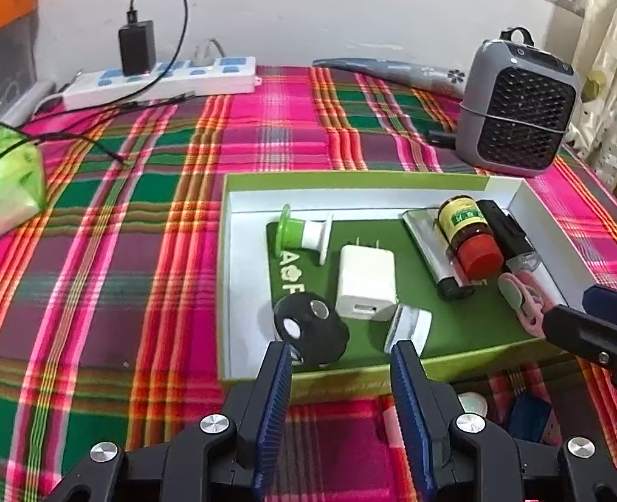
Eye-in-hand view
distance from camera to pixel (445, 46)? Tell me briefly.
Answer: Pixel (445, 46) is at a depth of 60.2 cm.
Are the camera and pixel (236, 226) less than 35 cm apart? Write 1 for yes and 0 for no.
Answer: 1
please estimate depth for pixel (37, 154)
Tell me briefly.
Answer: Looking through the camera, pixel (37, 154) is about 28.3 cm away.
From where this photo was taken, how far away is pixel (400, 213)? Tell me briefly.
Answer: Pixel (400, 213) appears at a camera distance of 27.2 cm.
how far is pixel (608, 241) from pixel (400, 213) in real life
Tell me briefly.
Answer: The estimated distance from pixel (608, 241) to pixel (400, 213) is 22.7 cm.
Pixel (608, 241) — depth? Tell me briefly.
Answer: Pixel (608, 241) has a depth from the camera of 28.2 cm.
